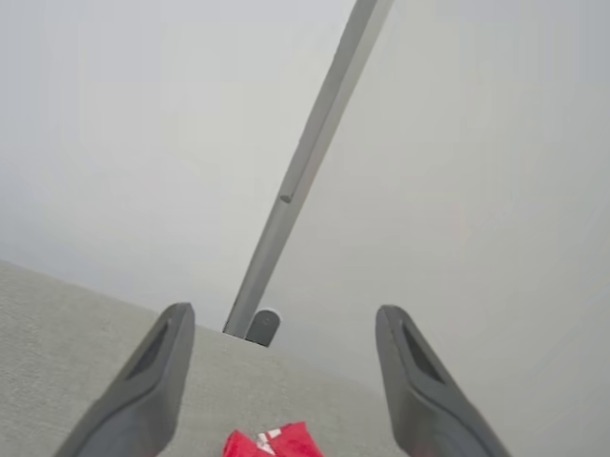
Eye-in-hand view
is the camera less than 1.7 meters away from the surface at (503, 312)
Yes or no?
Yes
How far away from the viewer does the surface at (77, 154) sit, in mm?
575 millimeters
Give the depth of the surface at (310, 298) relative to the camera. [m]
0.720 meters
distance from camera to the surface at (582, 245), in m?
0.687 meters
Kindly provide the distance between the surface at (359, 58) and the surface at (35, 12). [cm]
37.3 centimeters
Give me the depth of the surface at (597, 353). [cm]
77.8 centimeters
